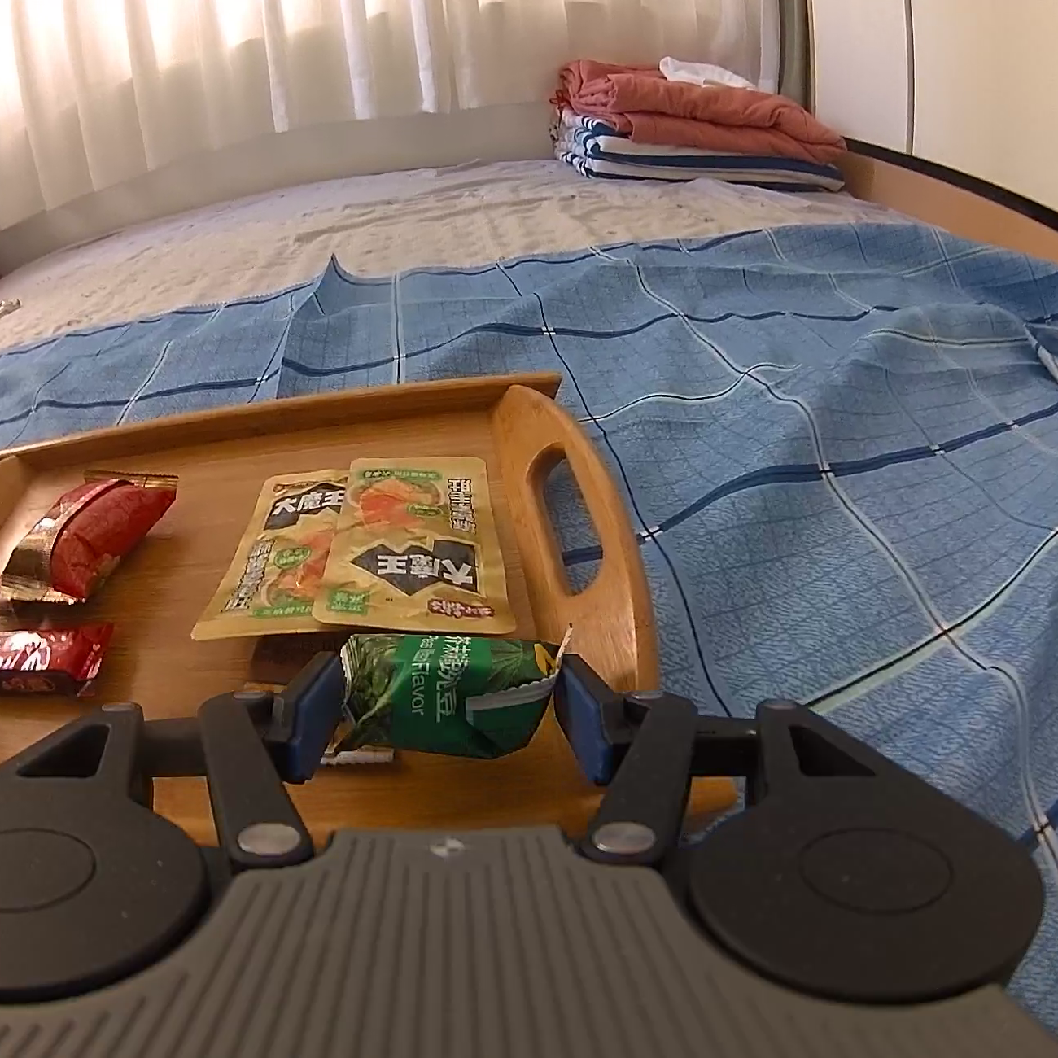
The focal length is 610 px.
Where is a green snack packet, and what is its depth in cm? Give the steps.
Position in the image: (449, 697)
Edges: (444, 755), (450, 635)
Apparent span = sqrt((450 - 444)**2 + (755 - 635)**2) = 120 px
Real span ~ 2.7 cm
Depth = focal length * real span / apparent span = 610 * 2.7 / 120 = 13.7 cm
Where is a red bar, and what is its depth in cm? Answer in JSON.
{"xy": [34, 660], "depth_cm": 19.1}
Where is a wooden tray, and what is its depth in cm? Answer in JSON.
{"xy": [612, 562], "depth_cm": 19.6}
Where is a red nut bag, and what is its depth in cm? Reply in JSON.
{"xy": [99, 530], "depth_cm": 23.3}
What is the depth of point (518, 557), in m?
0.240
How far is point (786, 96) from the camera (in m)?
1.061
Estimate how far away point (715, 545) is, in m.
0.225
